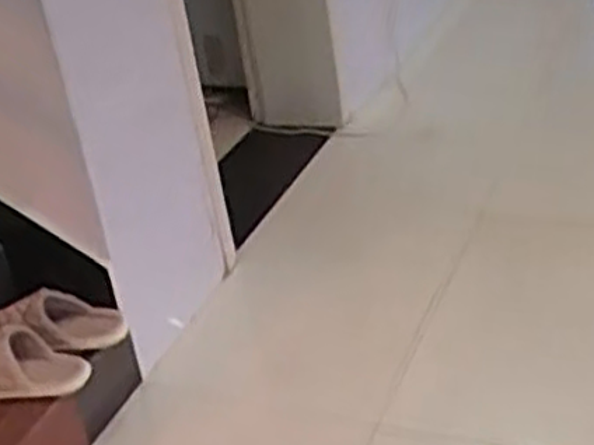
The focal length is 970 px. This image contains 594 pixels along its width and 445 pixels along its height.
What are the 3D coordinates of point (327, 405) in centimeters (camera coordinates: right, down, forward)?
(6.0, 37.1, 199.0)

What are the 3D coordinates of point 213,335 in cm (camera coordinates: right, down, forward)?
(-18.9, 25.5, 219.6)

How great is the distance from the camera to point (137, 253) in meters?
2.230

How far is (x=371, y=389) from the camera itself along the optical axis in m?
2.028

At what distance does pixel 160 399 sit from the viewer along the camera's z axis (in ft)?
6.422

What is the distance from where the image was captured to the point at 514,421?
6.190ft

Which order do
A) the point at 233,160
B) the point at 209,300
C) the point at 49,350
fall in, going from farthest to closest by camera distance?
the point at 233,160 → the point at 209,300 → the point at 49,350

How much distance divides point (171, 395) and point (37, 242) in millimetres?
414

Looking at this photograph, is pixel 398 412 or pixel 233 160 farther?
pixel 233 160

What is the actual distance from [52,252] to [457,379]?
34.85 inches

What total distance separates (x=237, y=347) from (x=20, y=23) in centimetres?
83.1

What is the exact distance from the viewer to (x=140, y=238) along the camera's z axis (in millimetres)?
2210

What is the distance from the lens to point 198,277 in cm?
227.9

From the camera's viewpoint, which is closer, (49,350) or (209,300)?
(49,350)

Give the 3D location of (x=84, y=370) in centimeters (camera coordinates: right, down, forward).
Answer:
(-39.9, 27.8, 181.5)

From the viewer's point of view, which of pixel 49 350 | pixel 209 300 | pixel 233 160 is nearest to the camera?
pixel 49 350

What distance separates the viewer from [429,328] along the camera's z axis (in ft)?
7.452

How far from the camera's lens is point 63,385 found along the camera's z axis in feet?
5.898

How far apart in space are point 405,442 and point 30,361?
73.6cm

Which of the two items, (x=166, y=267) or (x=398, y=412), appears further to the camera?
(x=166, y=267)

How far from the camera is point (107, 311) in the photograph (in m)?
1.919

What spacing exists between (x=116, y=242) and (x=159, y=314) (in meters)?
0.207

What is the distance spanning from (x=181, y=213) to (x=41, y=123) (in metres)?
0.476
